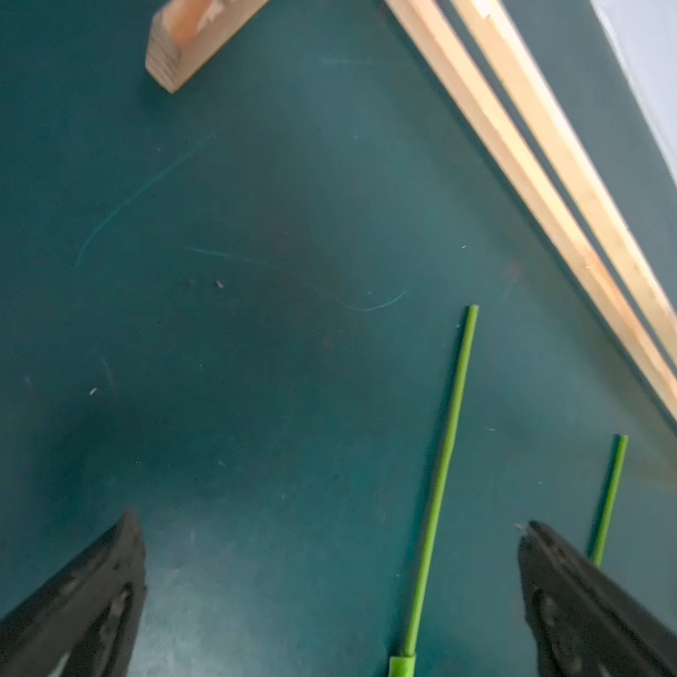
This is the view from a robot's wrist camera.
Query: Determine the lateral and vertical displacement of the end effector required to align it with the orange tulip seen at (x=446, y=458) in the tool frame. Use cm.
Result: It's 5.8cm right and 5.7cm down in the gripper's frame.
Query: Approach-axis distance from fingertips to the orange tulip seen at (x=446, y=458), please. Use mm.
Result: It's 84mm.
